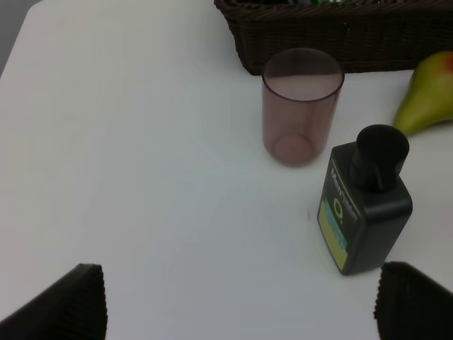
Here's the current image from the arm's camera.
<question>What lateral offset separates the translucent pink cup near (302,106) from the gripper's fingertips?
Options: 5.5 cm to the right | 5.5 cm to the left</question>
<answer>5.5 cm to the right</answer>
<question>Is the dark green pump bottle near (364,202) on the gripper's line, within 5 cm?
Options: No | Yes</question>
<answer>No</answer>
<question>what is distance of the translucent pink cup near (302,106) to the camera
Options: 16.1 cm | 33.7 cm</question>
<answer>33.7 cm</answer>
